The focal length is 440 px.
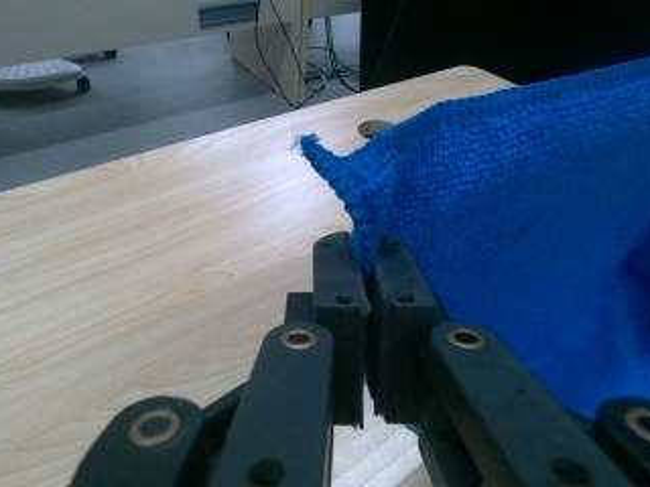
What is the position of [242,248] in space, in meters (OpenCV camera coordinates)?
(-0.063, 0.004, 0.336)

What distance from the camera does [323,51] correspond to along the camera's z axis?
2.030m

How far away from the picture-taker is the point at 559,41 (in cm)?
117.8

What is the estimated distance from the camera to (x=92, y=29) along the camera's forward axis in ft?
3.996

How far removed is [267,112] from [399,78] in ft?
1.675

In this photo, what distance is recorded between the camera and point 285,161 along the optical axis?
0.428 m

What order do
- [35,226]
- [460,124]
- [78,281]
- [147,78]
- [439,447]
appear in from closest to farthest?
[439,447] < [460,124] < [78,281] < [35,226] < [147,78]

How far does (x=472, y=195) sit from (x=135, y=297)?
24.7 centimetres

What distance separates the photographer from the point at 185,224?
0.351 metres

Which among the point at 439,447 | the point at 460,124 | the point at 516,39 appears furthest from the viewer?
the point at 516,39

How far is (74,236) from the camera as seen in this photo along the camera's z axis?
33.1 centimetres

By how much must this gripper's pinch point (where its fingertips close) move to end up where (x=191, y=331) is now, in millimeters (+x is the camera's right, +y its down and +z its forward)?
(-91, 49, 165)

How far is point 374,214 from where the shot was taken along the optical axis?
9.6cm

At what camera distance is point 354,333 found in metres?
0.079

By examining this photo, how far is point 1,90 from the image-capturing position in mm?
1519

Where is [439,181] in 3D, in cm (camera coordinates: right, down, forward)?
(2.9, -1.6, 11.3)

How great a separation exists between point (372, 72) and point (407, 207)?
1611mm

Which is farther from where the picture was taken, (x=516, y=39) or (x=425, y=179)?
(x=516, y=39)

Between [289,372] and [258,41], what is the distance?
1963mm

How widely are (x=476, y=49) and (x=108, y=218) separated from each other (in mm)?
1355

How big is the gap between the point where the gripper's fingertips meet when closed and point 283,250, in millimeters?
228

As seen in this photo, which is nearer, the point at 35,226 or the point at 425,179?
the point at 425,179

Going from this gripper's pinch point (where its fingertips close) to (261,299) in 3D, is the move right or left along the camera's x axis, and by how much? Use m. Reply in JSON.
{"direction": "left", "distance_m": 0.050}

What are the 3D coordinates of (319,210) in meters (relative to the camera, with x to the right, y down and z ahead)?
(-0.005, -0.028, 0.377)

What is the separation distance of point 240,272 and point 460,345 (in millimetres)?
262

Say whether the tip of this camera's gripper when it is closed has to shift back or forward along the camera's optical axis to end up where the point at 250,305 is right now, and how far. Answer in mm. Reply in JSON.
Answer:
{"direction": "forward", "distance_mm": 184}

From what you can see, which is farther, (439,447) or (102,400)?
(102,400)
